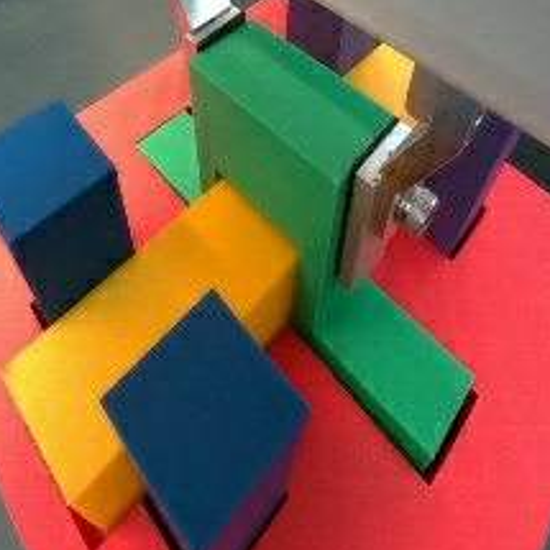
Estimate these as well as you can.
Question: Let me know the depth of point (264, 387). Round it.
Answer: approx. 3 inches

Question: Work out how far point (385, 221) is from the camera's viewpoint. Round it.
Answer: approx. 4 inches

Question: Any idea how far point (351, 80) is from point (385, 221)? Round it.
Answer: approx. 3 inches

Question: nearer the camera? point (351, 80) or point (318, 118)
Answer: point (318, 118)

Question: How far away does point (246, 121) sit from the point where this was shot? Round it.
Answer: approx. 5 inches

Question: Find the depth of point (170, 346). Round it.
Answer: approx. 3 inches

Question: What's the depth of point (323, 448) in this frame? Round it.
Answer: approx. 5 inches

Question: Report the point-to-point distance between point (323, 448) and point (246, 121). Round it.
Answer: approx. 3 inches

